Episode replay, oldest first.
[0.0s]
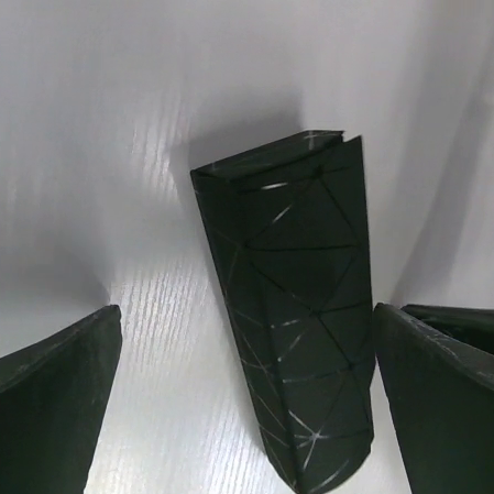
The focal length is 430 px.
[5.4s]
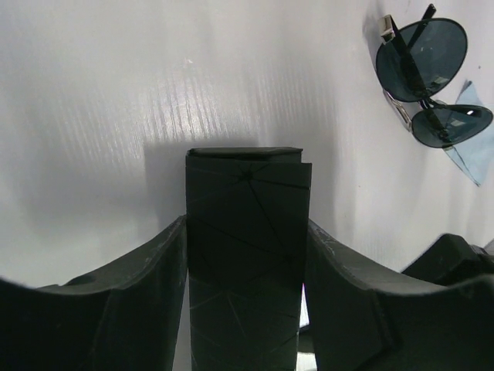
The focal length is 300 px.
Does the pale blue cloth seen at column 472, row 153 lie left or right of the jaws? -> right
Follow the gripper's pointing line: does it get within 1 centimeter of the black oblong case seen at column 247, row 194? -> no
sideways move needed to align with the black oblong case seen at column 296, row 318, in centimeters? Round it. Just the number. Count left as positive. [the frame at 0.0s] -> -2
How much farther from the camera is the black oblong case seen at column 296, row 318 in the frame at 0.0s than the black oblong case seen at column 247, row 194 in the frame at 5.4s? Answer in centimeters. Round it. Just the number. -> 3
